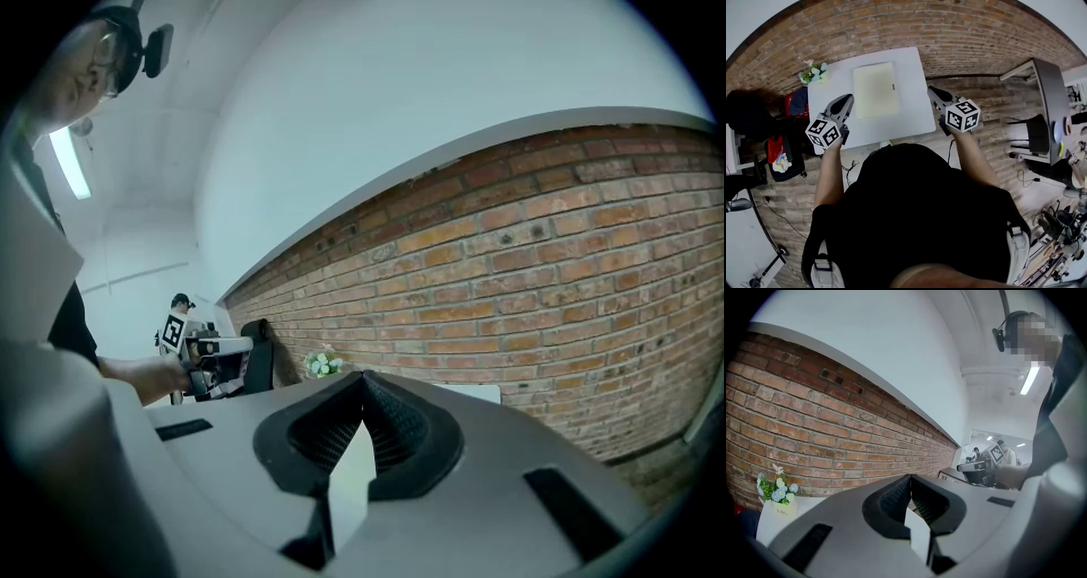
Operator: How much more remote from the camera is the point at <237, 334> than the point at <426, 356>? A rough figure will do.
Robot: 1.51 meters
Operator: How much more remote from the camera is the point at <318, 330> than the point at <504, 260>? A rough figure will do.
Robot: 0.51 meters
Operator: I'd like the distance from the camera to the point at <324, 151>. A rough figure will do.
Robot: 0.42 meters
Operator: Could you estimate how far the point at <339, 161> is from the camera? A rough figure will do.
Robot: 0.41 meters
